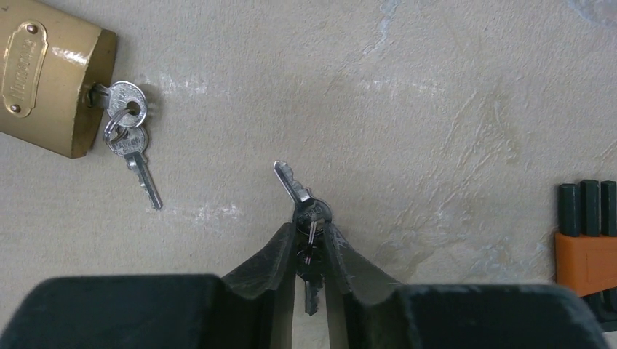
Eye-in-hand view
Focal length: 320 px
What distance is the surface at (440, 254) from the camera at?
15.4 cm

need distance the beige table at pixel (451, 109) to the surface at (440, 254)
6.9 cm

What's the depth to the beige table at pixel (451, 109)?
13.9 cm

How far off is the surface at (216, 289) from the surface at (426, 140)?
12.7 cm

